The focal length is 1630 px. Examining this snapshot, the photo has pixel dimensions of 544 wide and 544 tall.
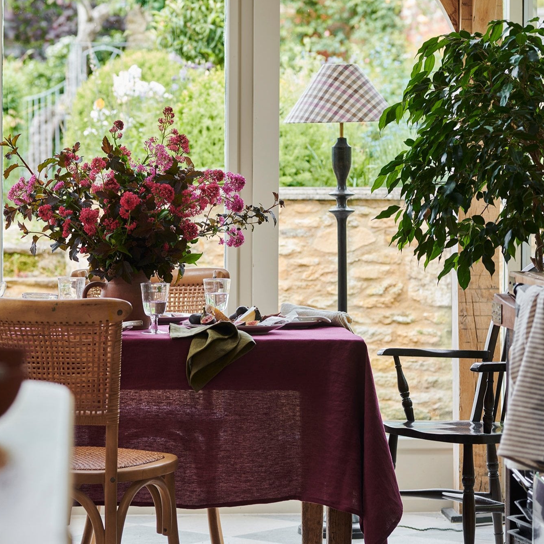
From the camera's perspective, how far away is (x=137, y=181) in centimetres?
468

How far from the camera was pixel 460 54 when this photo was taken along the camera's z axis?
15.6 ft

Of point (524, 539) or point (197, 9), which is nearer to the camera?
point (524, 539)

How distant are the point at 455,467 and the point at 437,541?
747 millimetres

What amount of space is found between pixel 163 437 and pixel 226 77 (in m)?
2.89

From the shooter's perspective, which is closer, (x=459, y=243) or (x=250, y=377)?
(x=250, y=377)

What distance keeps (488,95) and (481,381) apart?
110cm

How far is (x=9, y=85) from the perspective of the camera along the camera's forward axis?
687 cm

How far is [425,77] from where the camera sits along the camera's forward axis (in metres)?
4.96

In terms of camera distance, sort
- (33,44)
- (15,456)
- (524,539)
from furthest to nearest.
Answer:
1. (33,44)
2. (524,539)
3. (15,456)

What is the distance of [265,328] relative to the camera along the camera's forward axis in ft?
14.6

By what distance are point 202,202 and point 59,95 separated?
2.33 metres

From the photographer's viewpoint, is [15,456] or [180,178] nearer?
[15,456]

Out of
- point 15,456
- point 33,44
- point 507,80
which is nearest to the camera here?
point 15,456

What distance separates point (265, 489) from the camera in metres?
4.30

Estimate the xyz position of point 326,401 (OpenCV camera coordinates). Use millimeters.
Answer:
(140, 332, 4186)

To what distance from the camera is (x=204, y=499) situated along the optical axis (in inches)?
171

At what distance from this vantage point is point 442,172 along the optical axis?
15.7ft

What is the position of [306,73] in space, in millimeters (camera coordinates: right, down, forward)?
(148, -847, 6968)

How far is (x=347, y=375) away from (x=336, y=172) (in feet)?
8.01

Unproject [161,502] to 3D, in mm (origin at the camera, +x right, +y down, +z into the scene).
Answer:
(-291, 609, 4311)

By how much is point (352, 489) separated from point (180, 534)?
2.24 metres

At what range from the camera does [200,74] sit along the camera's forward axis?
6.99 meters
